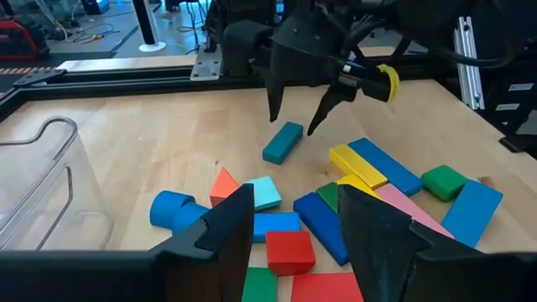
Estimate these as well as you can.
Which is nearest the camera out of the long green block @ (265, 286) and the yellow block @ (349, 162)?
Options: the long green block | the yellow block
the long green block
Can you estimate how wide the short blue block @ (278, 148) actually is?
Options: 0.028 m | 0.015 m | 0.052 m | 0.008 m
0.028 m
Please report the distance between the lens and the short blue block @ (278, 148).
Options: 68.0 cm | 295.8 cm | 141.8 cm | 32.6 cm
32.6 cm
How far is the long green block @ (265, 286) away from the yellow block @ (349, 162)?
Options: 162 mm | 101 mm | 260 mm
162 mm
